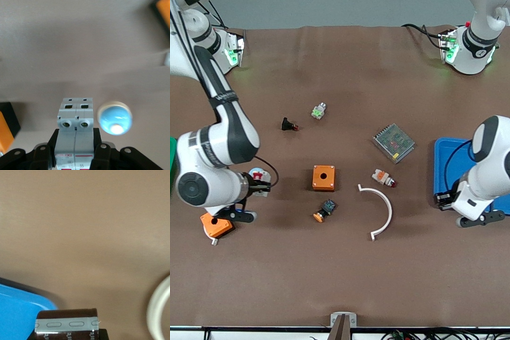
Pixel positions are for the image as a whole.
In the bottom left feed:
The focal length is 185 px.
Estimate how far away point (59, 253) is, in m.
0.28
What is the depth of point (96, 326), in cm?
13.6
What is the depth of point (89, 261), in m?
0.28
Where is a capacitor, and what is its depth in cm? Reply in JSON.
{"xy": [66, 329], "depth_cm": 13.5}
